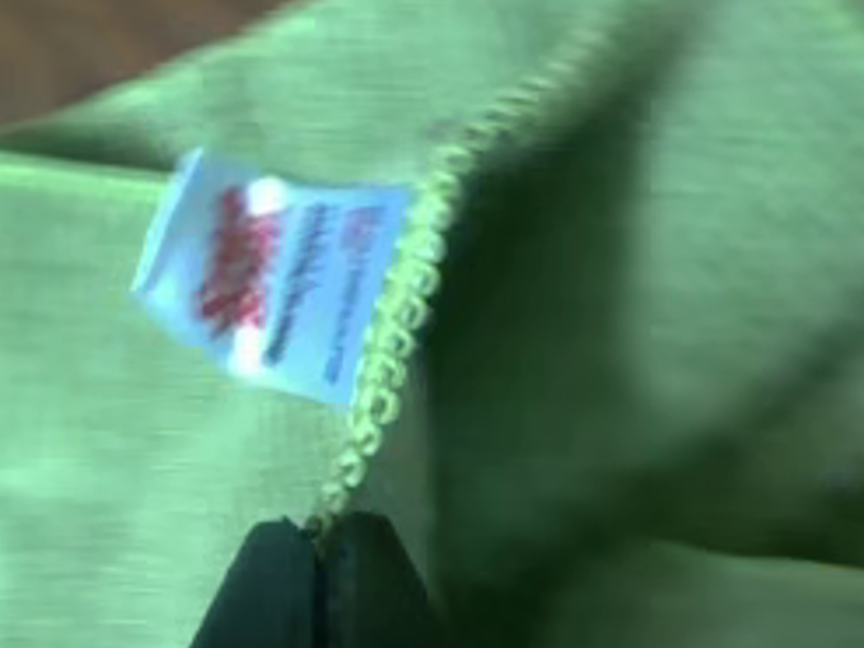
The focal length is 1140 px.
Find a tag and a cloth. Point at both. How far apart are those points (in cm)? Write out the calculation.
Tag: at (264, 264), depth ≈ 18.0 cm
Cloth: at (778, 215), depth ≈ 15.2 cm
Difference across the image ≈ 7.0 cm
Depth difference = 18.0 - 15.2 = 2.8 cm
Distance = √(difference across the image² + depth difference²) = √(7.0² + 2.8²) = 7.5 cm
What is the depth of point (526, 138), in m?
0.17
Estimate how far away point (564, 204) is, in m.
0.16
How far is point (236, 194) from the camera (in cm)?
18.6
